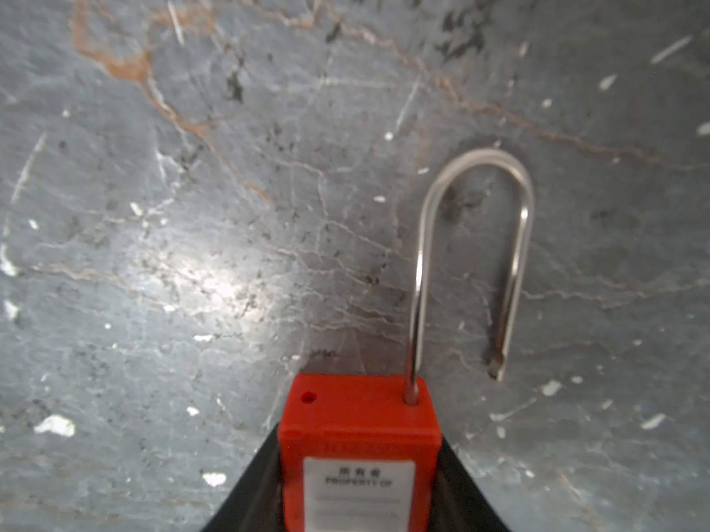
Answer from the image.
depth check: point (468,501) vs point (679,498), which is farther Point (679,498).
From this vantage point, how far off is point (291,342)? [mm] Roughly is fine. 86 mm.
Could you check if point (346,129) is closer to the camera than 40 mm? Nope.
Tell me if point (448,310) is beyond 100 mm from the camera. Nope.
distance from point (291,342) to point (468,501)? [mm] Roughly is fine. 55 mm.
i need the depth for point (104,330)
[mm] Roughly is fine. 85 mm.
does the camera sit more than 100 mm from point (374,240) Nope.
